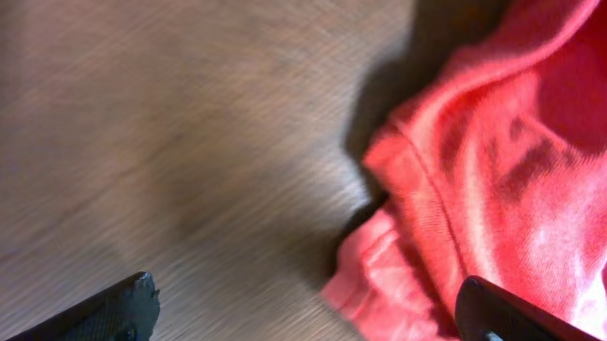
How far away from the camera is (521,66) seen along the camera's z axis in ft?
0.38

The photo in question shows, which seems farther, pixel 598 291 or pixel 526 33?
pixel 598 291

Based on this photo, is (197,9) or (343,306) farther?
(343,306)

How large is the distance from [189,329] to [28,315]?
0.05 m

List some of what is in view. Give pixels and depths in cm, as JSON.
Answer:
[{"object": "shirt", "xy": [489, 183], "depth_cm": 12.5}]

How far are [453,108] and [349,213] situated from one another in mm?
56

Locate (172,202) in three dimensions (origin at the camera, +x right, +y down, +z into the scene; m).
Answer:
(-0.046, 0.011, 0.114)

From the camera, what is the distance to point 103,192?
0.11 meters

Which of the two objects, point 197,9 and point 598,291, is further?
point 598,291

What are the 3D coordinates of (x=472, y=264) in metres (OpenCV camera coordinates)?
(0.066, 0.037, 0.124)

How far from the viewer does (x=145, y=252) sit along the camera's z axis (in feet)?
0.38

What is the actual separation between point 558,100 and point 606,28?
32 millimetres

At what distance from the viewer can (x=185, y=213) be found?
115mm

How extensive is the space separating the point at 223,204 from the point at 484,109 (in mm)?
105

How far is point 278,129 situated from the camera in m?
0.12

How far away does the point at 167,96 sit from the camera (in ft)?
0.36

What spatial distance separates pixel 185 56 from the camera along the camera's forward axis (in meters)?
0.11

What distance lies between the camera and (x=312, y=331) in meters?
0.13
